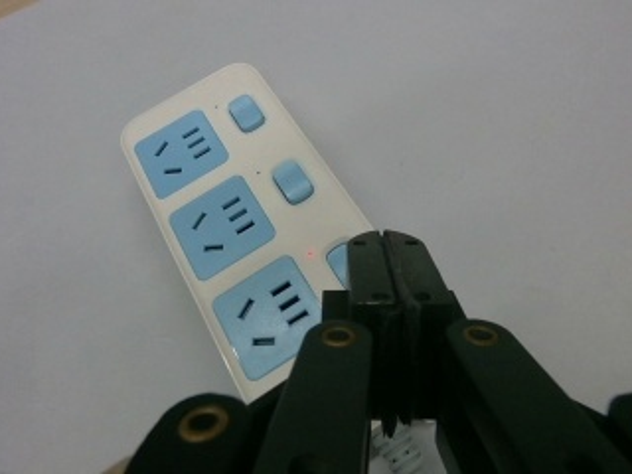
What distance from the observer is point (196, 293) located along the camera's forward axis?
0.535ft

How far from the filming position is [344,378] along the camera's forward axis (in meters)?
0.06

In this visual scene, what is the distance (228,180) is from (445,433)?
0.13 meters

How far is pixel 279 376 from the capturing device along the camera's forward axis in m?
0.14

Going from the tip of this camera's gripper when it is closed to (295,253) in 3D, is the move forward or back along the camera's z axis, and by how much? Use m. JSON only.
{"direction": "forward", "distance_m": 0.049}

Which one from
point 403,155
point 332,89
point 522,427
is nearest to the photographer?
point 522,427

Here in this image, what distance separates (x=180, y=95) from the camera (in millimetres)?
204

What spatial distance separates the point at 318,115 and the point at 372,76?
0.119 feet

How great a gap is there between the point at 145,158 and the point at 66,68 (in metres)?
0.13

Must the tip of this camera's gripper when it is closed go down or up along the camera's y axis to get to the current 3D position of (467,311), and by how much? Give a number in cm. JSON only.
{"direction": "down", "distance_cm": 2.3}

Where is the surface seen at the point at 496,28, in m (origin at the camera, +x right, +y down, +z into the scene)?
(0.097, -0.112, 0.223)

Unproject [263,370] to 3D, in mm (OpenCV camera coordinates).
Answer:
(-18, 45, 147)

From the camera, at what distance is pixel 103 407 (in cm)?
18.4

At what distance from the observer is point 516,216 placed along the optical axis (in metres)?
0.18

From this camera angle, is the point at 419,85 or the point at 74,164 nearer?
the point at 419,85

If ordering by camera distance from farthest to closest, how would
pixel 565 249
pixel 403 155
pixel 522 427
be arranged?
pixel 403 155, pixel 565 249, pixel 522 427

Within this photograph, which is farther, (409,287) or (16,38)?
(16,38)

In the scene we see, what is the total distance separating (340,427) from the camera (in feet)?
0.17

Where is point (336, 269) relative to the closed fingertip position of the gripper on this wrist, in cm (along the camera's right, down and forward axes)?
(-1.0, 0.4, 4.3)

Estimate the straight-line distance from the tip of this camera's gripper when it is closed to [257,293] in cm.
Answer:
6.1

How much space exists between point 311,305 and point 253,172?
6.2 centimetres

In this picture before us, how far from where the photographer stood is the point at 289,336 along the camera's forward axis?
0.492 ft

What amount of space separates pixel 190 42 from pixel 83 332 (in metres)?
0.17

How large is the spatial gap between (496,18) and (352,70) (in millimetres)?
84

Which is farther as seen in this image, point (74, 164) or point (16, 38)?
point (16, 38)

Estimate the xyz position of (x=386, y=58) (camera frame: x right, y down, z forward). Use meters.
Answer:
(0.038, -0.096, 0.228)

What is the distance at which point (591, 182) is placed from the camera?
18.1 centimetres
